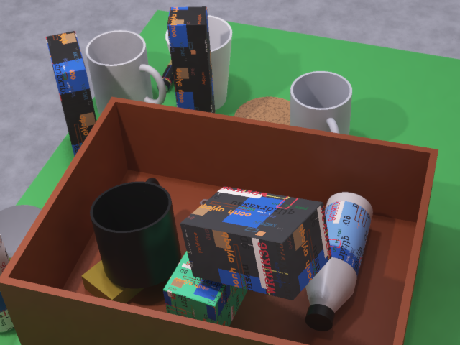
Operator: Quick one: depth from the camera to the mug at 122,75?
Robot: 113.5 cm
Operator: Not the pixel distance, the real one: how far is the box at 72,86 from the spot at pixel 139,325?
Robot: 33.6 cm
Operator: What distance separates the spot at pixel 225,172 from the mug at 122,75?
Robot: 20.3 cm
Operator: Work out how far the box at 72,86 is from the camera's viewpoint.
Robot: 101.6 cm
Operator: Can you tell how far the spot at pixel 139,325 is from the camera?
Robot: 82.0 cm
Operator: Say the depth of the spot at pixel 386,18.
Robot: 293.3 cm
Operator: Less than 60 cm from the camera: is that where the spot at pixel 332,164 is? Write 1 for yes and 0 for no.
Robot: 0
